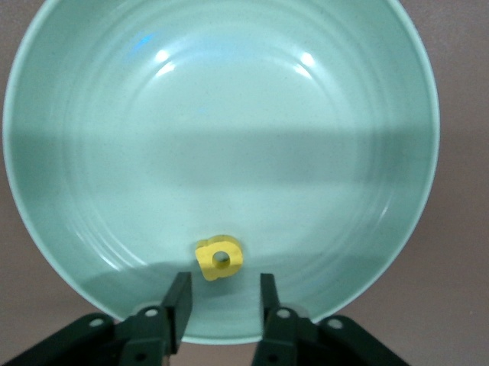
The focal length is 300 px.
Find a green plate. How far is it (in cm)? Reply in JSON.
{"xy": [92, 152], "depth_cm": 14.5}
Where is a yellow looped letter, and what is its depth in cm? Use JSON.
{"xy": [219, 258], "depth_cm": 17.3}
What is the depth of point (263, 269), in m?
0.18
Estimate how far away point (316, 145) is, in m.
0.16
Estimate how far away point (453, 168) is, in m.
0.18
